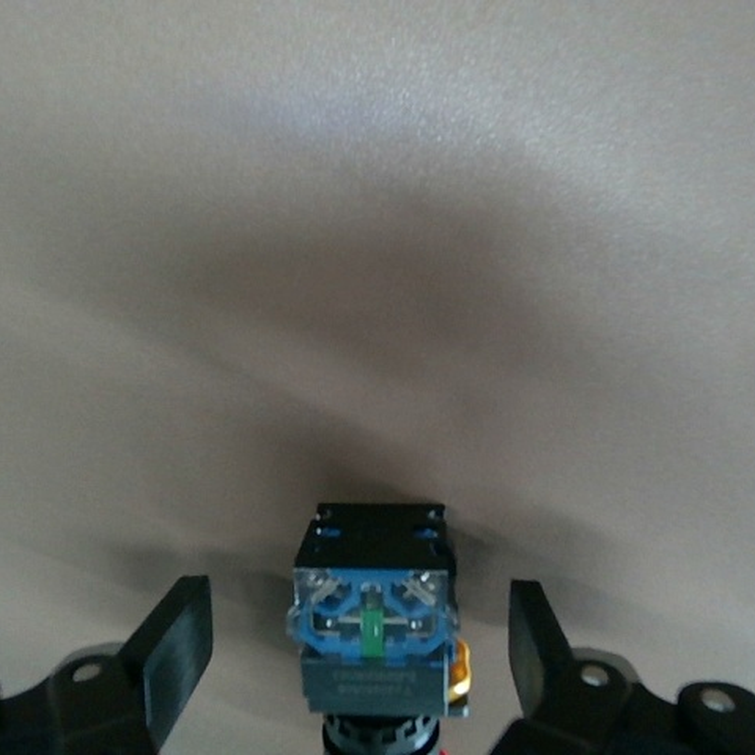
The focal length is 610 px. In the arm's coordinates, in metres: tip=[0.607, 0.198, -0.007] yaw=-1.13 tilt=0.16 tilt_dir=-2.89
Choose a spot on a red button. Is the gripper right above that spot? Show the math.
Red button: pixel (370, 622)
Spot straight below the gripper: (365, 601)
Error right in the picture ≈ 0.005 m
Error up in the picture ≈ 0.017 m, after correcting for the viewing angle (in raw pixels, the point is below the landing spot)
Picture right, in the arm's axes = (cos(yaw), sin(yaw)) = (cos(-1.13), sin(-1.13)) = (0.427, -0.904)
Picture up, in the arm's axes = (-sin(yaw), cos(yaw)) = (0.904, 0.427)
Move = error right · picture right + error up · picture up = 0.005 · (0.427, -0.904) + 0.017 · (0.904, 0.427) = (0.018, 0.003) m
Goal = tip + move = (0.607, 0.198) + (0.018, 0.003) = (0.625, 0.201) m
Distance to move = √(0.018² + 0.003²) = 0.018 m
Lined up (within 0.02 m)? 0.018 < 0.02, so yes
